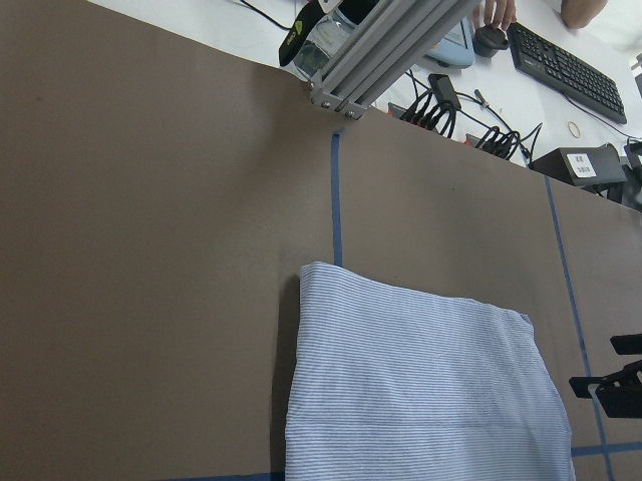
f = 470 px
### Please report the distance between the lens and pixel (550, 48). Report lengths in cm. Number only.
114.1

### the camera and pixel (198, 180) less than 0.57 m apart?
yes

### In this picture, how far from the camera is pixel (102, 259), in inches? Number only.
13.8

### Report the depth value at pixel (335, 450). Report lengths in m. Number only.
0.382

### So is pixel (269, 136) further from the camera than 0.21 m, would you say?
yes

